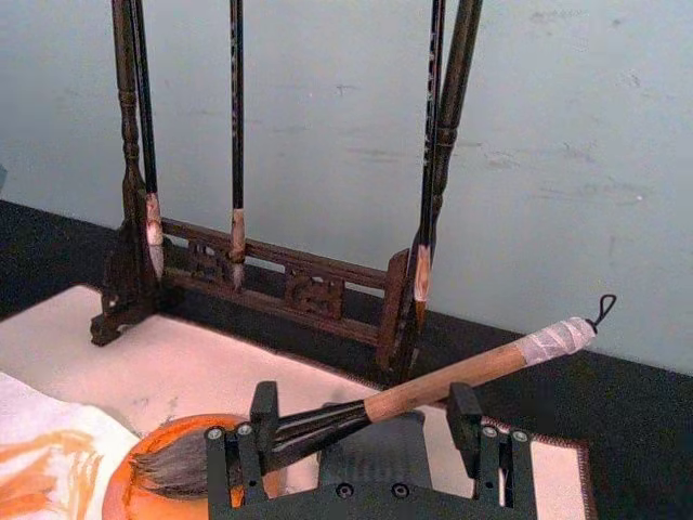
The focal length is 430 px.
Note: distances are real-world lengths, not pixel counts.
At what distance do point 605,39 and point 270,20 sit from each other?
306mm

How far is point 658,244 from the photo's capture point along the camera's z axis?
0.371 metres

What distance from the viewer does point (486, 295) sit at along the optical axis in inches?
17.61

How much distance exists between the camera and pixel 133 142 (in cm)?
34.4

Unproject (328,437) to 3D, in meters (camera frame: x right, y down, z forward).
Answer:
(-0.008, 0.088, 0.212)

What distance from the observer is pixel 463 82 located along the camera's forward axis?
9.40 inches

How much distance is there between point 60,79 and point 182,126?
205mm

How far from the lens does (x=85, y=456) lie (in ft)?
0.859

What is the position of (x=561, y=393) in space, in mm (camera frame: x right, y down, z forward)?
(181, 111, 353)

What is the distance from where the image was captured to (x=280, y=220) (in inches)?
20.19

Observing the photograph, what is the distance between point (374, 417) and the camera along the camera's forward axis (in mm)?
218

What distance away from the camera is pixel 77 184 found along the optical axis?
0.627 meters

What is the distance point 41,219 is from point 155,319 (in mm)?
374

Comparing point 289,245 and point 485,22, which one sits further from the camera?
point 289,245

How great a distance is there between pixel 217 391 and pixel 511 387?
24.2 cm

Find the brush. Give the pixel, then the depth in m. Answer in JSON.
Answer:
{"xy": [369, 406], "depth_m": 0.219}

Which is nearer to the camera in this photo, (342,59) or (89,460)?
(89,460)

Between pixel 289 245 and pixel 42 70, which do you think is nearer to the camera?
pixel 289 245
